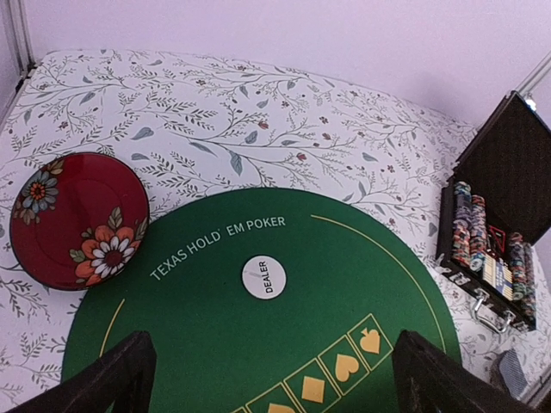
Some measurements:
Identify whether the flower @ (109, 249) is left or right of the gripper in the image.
Left.
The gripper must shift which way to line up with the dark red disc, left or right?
Left.
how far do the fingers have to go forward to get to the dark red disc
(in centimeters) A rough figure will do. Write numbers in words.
Seventeen centimetres.
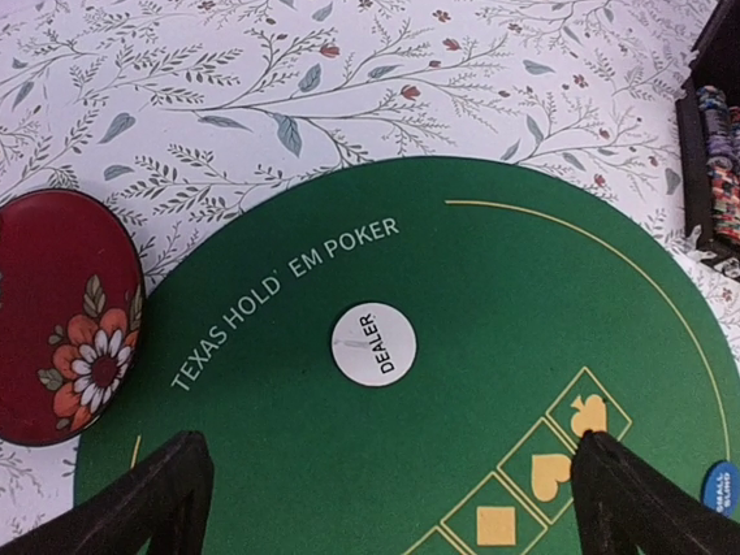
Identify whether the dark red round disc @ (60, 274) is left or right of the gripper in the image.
Left.
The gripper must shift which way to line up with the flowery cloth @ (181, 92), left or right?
Left.
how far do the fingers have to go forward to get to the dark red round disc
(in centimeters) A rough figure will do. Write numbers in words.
Twelve centimetres.
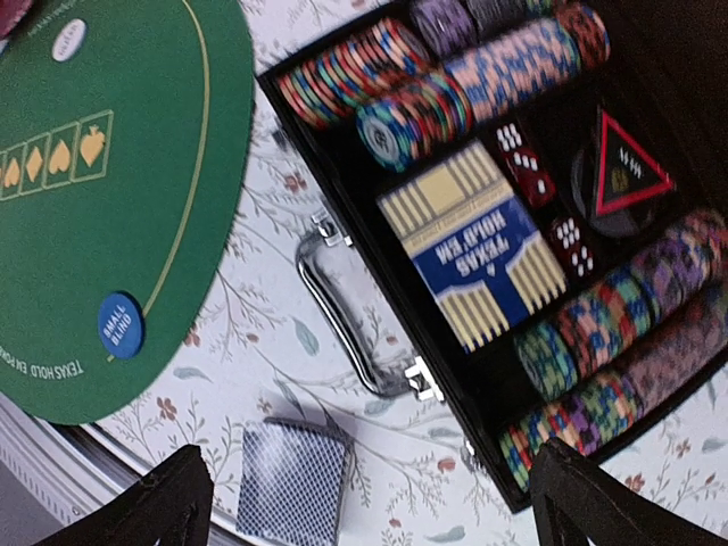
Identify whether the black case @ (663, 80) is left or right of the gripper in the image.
Right.
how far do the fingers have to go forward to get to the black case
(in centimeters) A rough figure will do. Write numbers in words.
Thirteen centimetres.
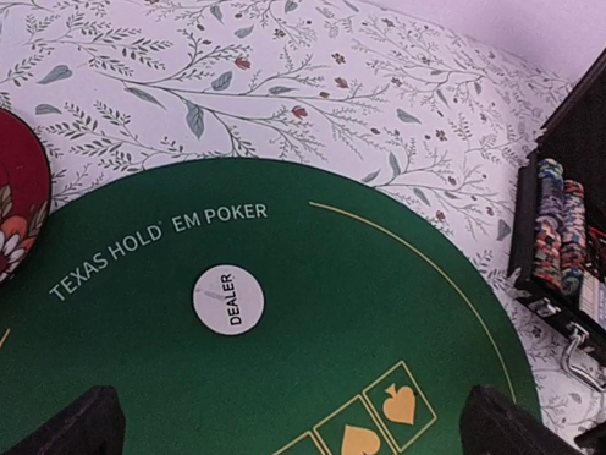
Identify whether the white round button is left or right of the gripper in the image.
Left.
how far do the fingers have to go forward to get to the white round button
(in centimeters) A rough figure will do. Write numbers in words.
Fifteen centimetres.
